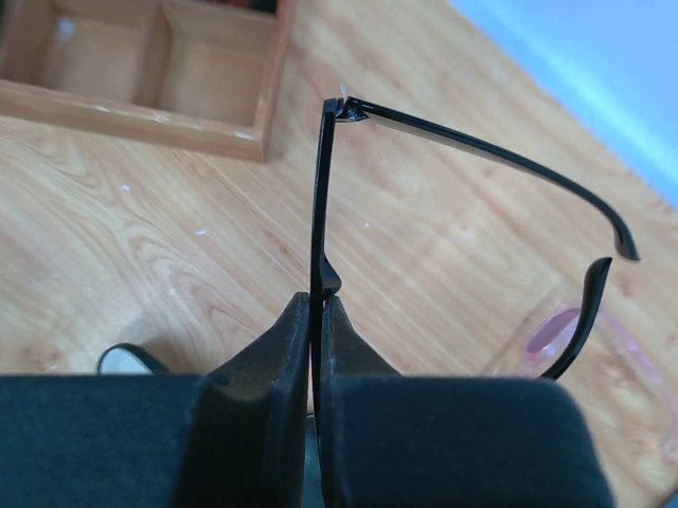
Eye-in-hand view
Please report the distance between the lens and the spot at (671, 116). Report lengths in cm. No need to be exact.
33 cm
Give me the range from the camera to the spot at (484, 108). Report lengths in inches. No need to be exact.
14 in
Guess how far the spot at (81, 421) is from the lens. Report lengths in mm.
31 mm
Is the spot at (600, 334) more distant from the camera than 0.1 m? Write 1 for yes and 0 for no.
1
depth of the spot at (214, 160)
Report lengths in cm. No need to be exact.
32 cm
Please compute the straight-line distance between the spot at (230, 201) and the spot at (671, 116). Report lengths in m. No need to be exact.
0.36 m
